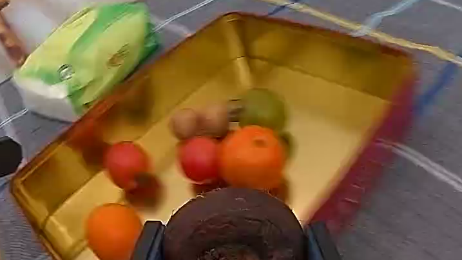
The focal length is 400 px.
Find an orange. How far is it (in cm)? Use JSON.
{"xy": [253, 156], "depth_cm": 23.1}
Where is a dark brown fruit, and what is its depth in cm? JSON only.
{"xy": [235, 244], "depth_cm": 10.4}
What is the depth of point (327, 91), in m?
0.307
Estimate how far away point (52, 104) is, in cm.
34.6
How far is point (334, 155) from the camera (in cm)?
26.1
